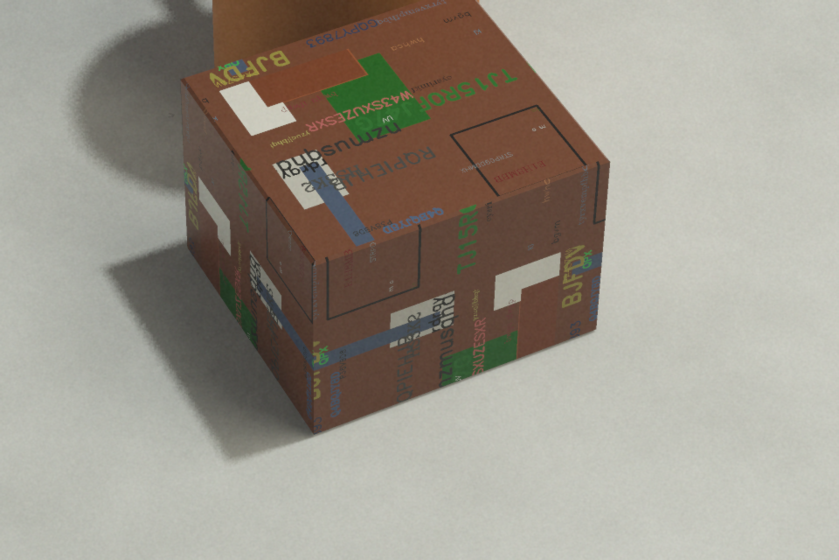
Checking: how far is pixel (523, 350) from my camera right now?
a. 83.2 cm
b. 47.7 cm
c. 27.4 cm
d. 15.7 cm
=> a. 83.2 cm
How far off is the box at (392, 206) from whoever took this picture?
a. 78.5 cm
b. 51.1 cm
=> a. 78.5 cm
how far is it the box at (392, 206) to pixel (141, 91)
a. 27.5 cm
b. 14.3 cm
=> b. 14.3 cm
